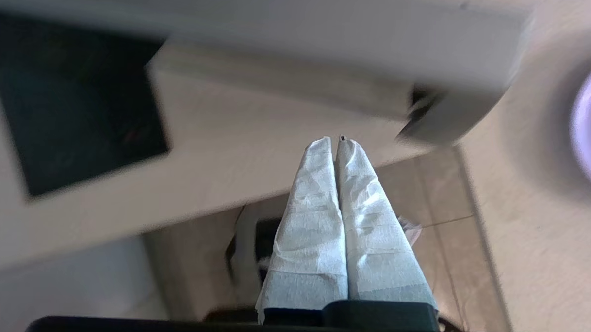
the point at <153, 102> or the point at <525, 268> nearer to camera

The point at <525, 268>

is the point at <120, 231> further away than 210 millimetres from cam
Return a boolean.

True

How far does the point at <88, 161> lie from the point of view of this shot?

533 millimetres

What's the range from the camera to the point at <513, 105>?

363 millimetres

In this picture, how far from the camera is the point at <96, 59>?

508 millimetres

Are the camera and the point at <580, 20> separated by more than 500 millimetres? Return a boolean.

False

